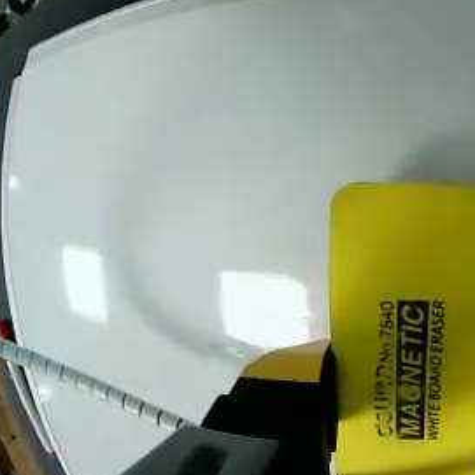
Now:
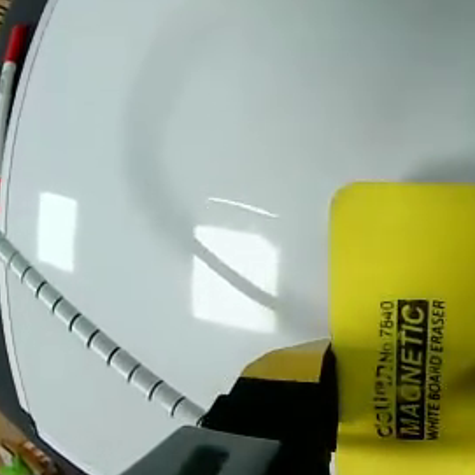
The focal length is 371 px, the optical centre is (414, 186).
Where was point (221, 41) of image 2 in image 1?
hidden
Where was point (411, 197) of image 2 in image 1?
moved
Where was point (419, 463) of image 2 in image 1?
moved
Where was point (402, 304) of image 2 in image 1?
moved
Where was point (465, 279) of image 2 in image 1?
moved
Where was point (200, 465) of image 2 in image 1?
on the gripper
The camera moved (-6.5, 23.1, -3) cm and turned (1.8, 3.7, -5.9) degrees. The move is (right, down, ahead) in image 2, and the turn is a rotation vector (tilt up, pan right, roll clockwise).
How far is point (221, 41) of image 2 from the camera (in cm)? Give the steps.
Same point in image 1: hidden, so can't triangulate
Depth ≈ 15.9 cm
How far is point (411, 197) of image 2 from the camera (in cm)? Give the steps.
Same point in image 1: it moved, so can't triangulate
Depth ≈ 9.2 cm
